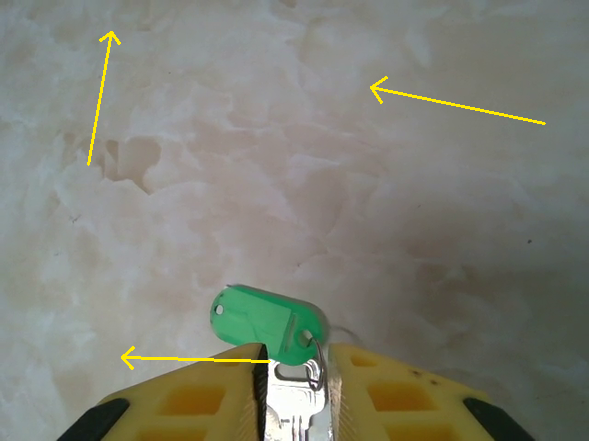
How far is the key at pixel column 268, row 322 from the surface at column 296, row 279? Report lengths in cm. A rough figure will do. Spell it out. Two centimetres
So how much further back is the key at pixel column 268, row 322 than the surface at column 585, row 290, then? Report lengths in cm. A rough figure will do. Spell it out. Three centimetres
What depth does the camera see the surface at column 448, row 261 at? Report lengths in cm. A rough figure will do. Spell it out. Twelve centimetres
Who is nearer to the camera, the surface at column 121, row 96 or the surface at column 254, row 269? The surface at column 254, row 269
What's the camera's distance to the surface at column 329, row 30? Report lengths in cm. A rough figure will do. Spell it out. Fifteen centimetres
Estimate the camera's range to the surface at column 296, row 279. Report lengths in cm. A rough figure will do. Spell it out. Fourteen centimetres
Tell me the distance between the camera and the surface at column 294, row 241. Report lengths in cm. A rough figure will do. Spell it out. Fourteen centimetres
